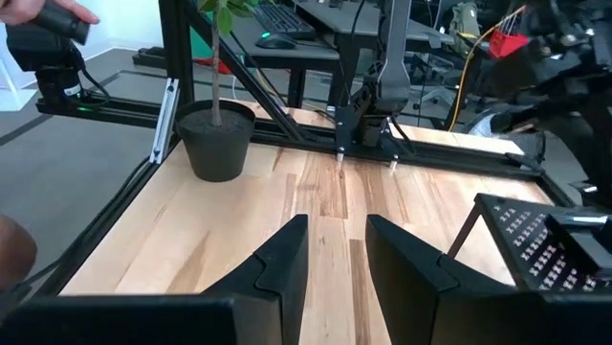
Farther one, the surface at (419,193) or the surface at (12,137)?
Probably the surface at (12,137).
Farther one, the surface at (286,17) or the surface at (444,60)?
Probably the surface at (444,60).
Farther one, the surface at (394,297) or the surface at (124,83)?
Probably the surface at (124,83).
